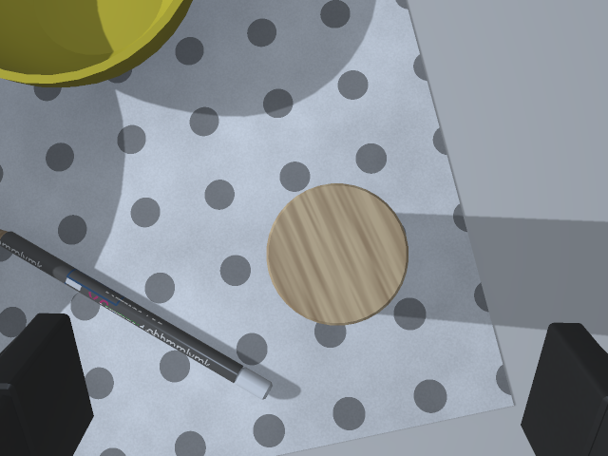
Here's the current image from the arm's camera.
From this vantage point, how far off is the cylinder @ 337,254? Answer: 5.0 in
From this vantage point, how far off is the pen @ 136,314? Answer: 7.0 in
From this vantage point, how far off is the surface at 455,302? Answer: 7.0 in
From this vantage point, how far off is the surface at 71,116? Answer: 7.7 in
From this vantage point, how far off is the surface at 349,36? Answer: 7.5 in
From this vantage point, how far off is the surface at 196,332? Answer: 7.2 in
